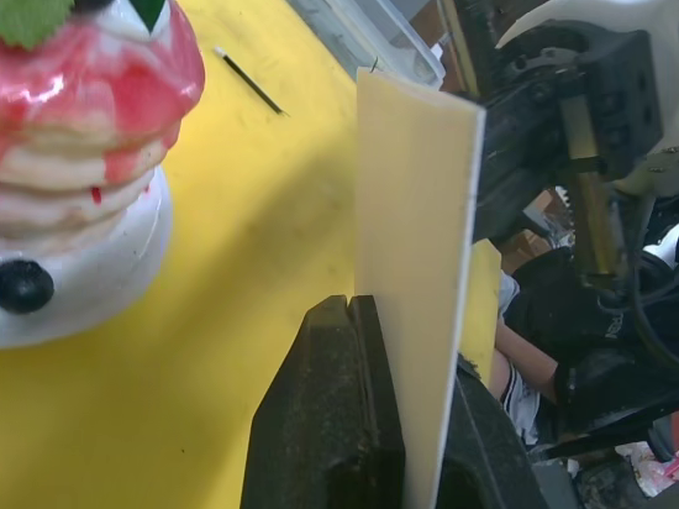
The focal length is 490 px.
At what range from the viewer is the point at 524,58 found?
0.150m

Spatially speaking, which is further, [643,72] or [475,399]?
[643,72]

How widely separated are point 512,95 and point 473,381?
3.78 inches

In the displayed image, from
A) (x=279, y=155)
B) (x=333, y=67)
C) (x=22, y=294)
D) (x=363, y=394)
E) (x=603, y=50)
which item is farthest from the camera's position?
(x=333, y=67)

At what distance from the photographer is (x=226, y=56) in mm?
259

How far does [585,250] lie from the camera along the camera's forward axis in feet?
0.508

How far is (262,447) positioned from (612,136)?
12.8 centimetres

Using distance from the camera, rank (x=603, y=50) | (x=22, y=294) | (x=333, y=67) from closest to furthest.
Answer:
(x=22, y=294)
(x=603, y=50)
(x=333, y=67)

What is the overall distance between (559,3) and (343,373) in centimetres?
14.1

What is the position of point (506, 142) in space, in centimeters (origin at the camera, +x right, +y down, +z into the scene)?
(4.4, -2.9, 13.1)

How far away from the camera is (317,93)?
0.331m

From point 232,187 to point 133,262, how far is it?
75 mm

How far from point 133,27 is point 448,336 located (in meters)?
0.086

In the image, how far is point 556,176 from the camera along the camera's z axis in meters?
0.146

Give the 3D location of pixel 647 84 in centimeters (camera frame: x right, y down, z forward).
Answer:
(8.3, -4.6, 13.5)

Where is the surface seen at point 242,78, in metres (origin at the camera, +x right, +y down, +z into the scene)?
(-0.052, -0.095, 0.262)

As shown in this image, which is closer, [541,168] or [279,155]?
[541,168]

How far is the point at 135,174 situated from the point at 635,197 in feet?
0.569

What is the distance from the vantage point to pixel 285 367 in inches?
2.69

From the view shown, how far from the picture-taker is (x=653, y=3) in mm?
135

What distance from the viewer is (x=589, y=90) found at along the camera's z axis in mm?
134

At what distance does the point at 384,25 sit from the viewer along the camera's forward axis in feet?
1.752

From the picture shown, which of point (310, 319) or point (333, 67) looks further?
point (333, 67)
